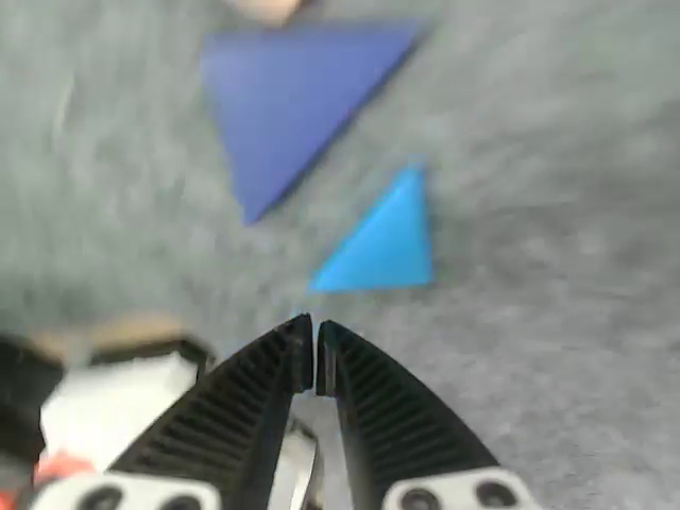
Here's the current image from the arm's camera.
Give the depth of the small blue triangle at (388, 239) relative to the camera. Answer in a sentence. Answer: The depth of the small blue triangle at (388, 239) is 130 millimetres.
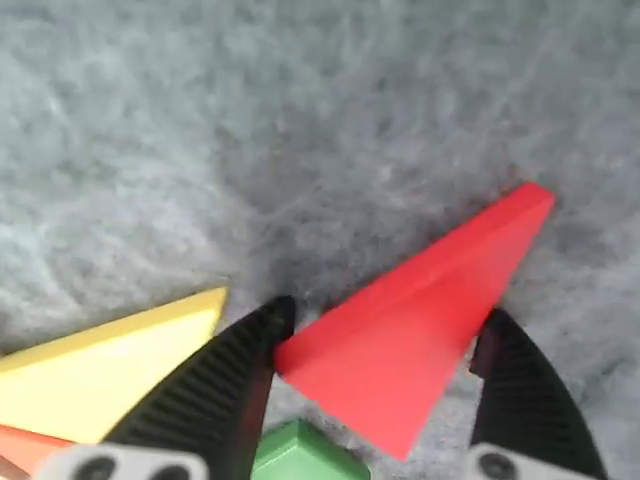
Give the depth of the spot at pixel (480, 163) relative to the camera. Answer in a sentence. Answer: The depth of the spot at pixel (480, 163) is 96 millimetres.
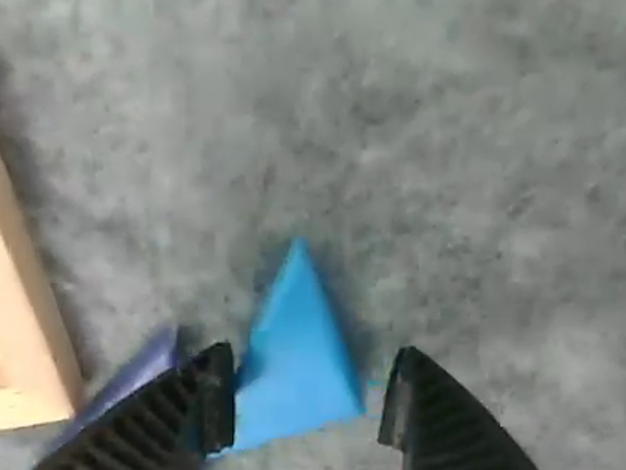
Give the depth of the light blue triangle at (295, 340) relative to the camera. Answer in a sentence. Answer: The depth of the light blue triangle at (295, 340) is 121 millimetres.
